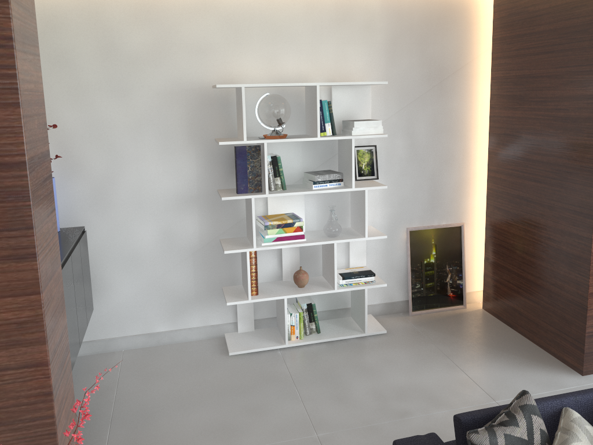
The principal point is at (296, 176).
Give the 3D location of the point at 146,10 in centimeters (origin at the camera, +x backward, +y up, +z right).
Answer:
(-331, 108, -97)

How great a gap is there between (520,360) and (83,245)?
2.91 metres

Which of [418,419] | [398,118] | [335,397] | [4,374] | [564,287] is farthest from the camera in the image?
[398,118]

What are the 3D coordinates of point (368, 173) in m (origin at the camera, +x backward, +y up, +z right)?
(-3.80, 0.02, 0.53)

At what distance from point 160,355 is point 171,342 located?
0.17m

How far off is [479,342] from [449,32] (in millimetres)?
2259

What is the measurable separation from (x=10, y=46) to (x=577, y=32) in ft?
10.6

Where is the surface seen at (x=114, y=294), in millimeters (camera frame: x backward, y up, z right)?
(-3530, -809, -1253)

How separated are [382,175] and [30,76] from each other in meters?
3.43

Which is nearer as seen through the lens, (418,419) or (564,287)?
(418,419)

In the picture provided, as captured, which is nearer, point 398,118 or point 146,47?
point 146,47

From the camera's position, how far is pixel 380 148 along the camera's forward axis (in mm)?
3843

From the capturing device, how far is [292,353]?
349cm

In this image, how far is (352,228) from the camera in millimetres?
3833

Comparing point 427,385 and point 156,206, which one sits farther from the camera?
point 156,206

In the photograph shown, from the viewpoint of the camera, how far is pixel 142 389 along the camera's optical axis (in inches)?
123

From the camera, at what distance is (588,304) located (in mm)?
3064

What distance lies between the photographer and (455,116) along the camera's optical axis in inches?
156

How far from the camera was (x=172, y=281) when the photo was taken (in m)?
3.61

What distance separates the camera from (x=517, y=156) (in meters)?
3.60

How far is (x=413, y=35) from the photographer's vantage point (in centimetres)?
377

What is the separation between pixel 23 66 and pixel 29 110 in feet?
0.16

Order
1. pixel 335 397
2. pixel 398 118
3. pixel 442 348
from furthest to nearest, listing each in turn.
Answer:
pixel 398 118 → pixel 442 348 → pixel 335 397
